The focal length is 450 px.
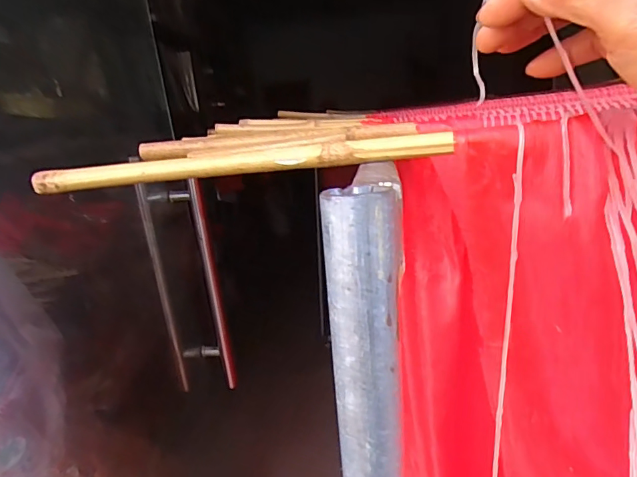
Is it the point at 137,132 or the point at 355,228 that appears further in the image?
the point at 137,132

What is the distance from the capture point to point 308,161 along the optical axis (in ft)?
0.778

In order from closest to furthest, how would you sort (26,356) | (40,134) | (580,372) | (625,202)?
1. (625,202)
2. (580,372)
3. (26,356)
4. (40,134)

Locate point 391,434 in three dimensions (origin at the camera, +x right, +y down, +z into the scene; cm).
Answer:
(2.9, 7.7, 17.4)

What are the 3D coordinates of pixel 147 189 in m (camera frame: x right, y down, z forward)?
(-0.392, -0.111, 1.038)

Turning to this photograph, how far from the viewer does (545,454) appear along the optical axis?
0.278 metres

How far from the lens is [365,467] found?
0.569 feet

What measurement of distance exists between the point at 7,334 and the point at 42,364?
0.208 ft

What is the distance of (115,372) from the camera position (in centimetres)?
138.1

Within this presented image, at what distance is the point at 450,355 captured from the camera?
36.7cm

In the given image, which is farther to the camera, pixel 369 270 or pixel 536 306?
pixel 536 306

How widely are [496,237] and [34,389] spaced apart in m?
0.580

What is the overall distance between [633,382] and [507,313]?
7.9 centimetres

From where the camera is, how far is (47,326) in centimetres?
60.3

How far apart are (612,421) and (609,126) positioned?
0.168 m

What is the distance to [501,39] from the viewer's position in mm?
229

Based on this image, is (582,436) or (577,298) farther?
(582,436)

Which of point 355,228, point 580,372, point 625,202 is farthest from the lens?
point 580,372

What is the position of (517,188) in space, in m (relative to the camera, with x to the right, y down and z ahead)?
(0.101, -0.025, 0.227)

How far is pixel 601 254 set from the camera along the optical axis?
0.226 m

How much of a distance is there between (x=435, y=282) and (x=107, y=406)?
130.8cm

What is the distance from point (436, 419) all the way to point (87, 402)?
1205 mm

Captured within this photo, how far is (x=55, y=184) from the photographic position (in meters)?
0.253
